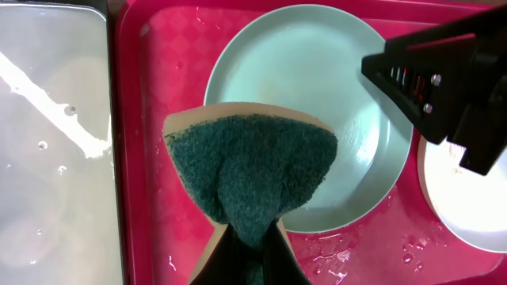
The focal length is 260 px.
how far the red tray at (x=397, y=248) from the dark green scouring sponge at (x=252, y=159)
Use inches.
10.0 in
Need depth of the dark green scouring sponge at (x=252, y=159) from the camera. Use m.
0.076 m
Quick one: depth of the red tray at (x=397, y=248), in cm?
25.6 cm
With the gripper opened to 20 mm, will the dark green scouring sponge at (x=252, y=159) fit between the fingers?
no
